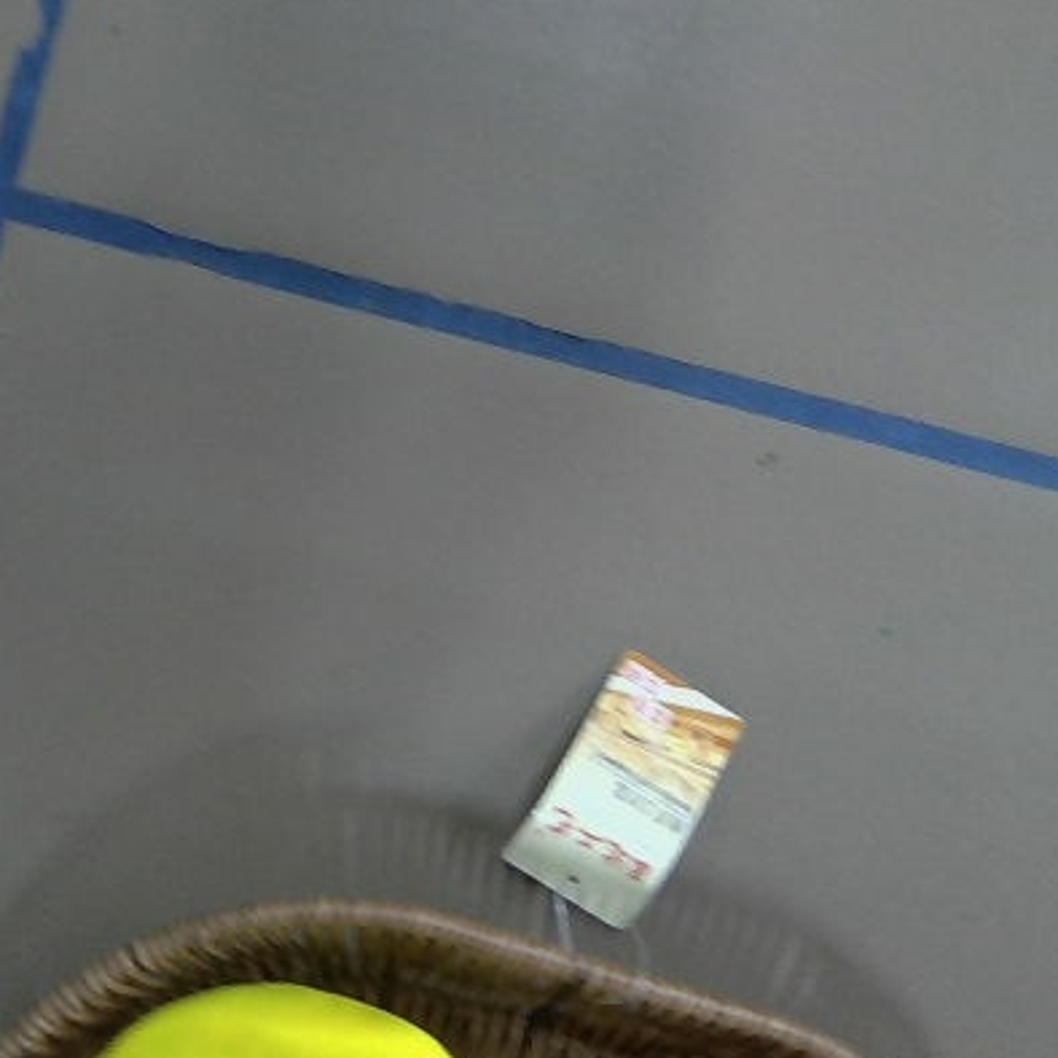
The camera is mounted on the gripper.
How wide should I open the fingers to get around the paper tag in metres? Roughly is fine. 0.04 metres
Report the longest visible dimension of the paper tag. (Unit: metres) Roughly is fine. 0.07 metres
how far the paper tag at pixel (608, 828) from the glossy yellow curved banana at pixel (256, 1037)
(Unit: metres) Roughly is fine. 0.11 metres
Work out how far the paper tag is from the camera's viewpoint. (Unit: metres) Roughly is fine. 0.36 metres
